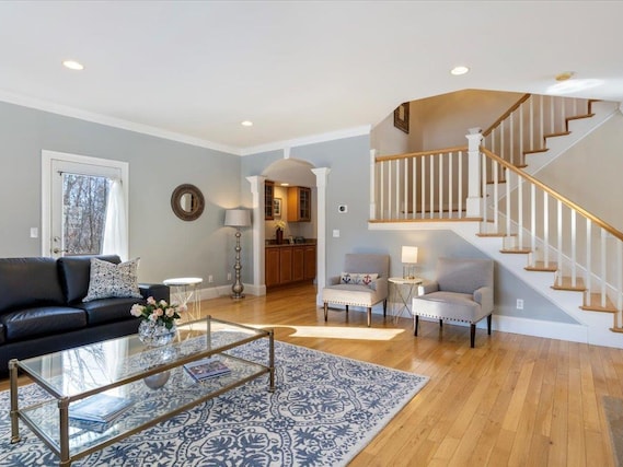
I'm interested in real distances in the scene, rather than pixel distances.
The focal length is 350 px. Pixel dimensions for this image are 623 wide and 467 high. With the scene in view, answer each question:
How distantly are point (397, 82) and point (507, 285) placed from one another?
2.57 meters

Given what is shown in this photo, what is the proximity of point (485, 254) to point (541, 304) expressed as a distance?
78 centimetres

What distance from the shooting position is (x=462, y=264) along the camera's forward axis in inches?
159

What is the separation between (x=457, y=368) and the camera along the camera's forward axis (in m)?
2.93

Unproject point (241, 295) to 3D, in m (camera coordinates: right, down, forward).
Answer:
(-1.18, 1.06, 6.05)

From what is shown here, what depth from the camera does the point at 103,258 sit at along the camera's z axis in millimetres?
3931

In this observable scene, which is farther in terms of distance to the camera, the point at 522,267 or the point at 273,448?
the point at 522,267

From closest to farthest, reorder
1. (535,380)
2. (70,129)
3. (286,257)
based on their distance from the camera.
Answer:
(535,380) → (70,129) → (286,257)

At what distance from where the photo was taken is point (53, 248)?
430cm

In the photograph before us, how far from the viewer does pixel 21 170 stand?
13.3 ft

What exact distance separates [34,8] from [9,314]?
2354 millimetres

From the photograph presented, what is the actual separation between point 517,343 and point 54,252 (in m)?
5.26

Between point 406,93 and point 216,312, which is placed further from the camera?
point 216,312

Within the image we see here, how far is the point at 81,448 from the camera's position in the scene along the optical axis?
1.67 metres

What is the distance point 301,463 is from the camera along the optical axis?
5.75ft

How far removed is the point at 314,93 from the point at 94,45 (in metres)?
2.00

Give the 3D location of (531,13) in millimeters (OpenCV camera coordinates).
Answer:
(1466, -1465, 2307)

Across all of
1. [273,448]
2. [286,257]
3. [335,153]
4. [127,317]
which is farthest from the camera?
[286,257]

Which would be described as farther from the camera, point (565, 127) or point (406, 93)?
point (565, 127)

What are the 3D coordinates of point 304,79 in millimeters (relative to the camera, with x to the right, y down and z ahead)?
(-60, -1512, 3477)

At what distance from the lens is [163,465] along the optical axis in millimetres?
1749

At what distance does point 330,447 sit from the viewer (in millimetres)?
1875

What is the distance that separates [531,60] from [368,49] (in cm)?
143
